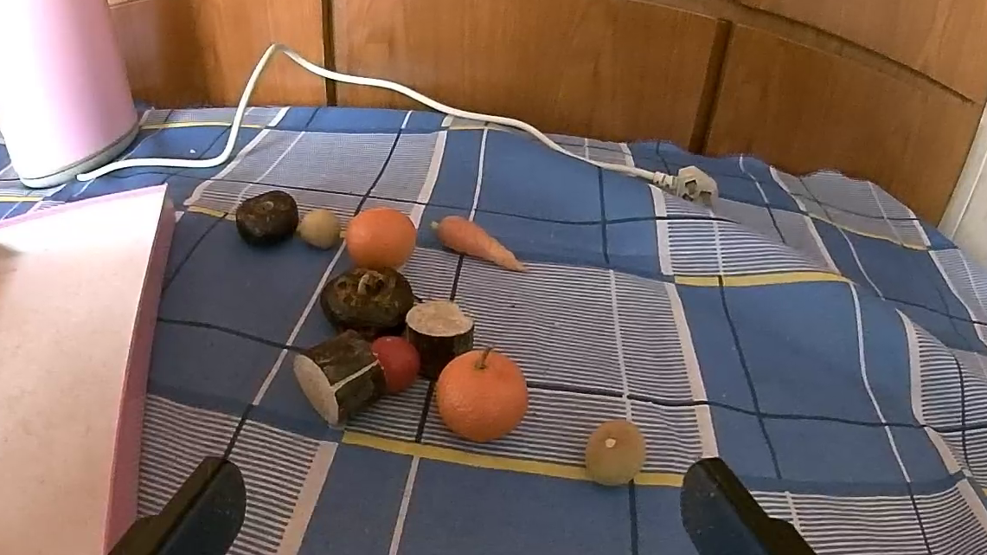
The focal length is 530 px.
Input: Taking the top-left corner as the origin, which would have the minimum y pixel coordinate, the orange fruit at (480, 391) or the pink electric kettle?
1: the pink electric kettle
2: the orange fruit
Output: 1
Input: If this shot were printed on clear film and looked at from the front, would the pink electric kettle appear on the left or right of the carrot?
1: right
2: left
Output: 2
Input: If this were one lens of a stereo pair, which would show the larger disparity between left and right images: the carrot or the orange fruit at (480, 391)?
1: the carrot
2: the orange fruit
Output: 2
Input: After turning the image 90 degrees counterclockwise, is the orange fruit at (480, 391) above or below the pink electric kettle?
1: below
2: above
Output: 2
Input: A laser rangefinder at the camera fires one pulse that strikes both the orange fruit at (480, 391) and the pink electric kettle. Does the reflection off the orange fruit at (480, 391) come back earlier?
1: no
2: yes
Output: 2
